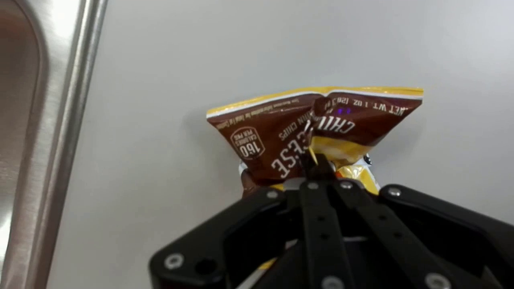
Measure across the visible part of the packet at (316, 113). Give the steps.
True span: about 4.1 cm
Edge pixels: (310, 87), (328, 159)
Span in pixels = sqrt((328 - 310)^2 + (159 - 87)^2) = 74 px
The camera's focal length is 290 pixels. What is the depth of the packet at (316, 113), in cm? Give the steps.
Distance from the camera = focal length * true span / span in pixels = 290 * 4.1 / 74 = 16.1 cm
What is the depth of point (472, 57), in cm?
19.4
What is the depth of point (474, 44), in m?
0.19
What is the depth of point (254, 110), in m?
0.15
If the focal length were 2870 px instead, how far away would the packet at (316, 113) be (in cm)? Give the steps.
Distance from the camera = focal length * true span / span in pixels = 2870 * 4.1 / 74 = 159.0 cm
